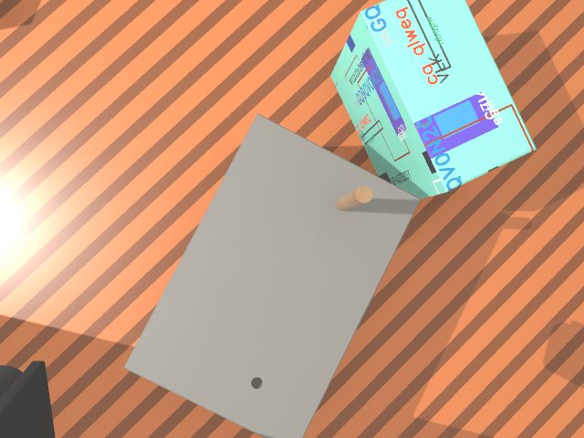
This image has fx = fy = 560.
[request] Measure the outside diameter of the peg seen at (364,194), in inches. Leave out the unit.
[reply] 0.2
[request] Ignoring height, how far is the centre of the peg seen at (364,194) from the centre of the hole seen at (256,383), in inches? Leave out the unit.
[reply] 2.9
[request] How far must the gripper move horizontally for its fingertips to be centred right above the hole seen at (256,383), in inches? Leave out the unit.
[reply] 1.2
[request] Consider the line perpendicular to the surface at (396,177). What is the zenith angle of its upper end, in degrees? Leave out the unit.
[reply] 90
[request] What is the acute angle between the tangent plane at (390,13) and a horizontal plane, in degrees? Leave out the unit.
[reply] 0
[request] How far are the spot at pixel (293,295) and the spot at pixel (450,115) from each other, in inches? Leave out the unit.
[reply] 3.6
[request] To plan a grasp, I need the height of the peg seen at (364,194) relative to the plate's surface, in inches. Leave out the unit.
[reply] 1.6
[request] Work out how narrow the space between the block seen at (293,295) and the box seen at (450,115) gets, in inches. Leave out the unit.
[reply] 0.3
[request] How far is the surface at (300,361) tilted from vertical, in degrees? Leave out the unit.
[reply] 90
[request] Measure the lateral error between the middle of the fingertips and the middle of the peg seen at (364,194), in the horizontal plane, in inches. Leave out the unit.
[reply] 1.7
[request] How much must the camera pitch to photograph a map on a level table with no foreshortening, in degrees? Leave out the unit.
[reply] 5
